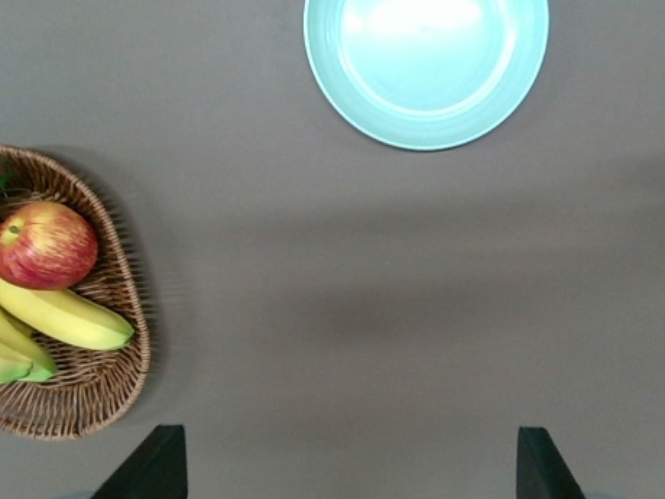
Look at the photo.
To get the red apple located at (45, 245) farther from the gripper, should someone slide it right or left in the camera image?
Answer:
Left.
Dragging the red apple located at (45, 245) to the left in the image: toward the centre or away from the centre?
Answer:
Away from the centre.
